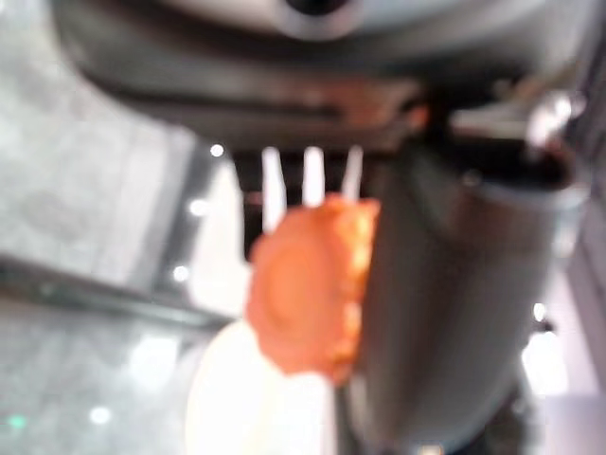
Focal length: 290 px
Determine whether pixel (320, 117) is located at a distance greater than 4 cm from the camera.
Yep.
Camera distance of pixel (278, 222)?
Pixel (278, 222) is at a depth of 13.7 cm.
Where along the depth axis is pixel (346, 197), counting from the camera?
Pixel (346, 197) has a depth from the camera of 14.6 cm.
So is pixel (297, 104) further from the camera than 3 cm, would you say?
Yep.
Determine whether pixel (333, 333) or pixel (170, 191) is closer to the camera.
The nearer to the camera, of pixel (333, 333) and pixel (170, 191), is pixel (333, 333).
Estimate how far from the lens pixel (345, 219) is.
In camera coordinates, pixel (345, 219) has a depth of 12.3 cm.
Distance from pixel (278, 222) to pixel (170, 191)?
The real-world distance between pixel (170, 191) and pixel (278, 222) is approximately 66.4 cm.
